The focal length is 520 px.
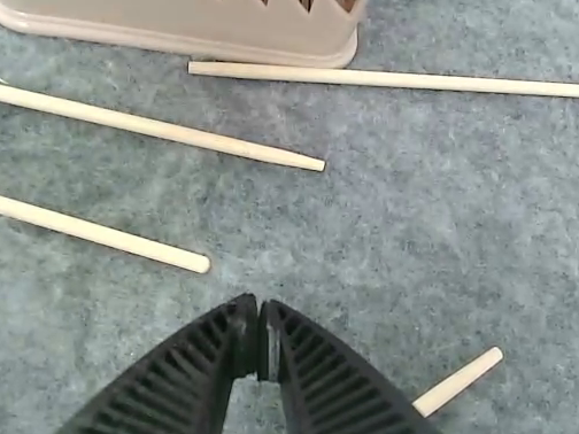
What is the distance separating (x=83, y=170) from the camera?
17.7cm

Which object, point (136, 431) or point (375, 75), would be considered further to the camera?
point (375, 75)

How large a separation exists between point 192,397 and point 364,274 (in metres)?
0.093

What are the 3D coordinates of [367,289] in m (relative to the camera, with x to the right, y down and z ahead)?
(0.026, 0.024, 0.174)

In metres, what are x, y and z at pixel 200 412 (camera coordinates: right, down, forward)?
(-0.016, 0.034, 0.091)

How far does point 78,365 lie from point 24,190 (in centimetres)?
6.1

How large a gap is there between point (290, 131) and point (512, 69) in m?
0.099

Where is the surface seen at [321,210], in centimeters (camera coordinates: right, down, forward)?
(1.1, -0.2, 18.0)

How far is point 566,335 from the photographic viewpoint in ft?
0.575

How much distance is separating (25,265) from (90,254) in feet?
0.063

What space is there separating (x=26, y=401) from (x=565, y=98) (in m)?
0.223

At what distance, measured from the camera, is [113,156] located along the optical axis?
0.180 metres

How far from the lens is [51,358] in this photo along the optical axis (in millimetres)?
155

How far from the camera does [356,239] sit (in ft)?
0.584

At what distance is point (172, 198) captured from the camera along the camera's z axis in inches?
6.99

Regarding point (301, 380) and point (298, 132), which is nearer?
point (301, 380)

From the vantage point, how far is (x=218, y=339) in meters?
0.115

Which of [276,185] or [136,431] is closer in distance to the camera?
[136,431]

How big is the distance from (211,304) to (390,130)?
3.63 inches

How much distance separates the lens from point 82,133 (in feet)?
0.597

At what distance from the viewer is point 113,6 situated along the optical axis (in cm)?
17.9
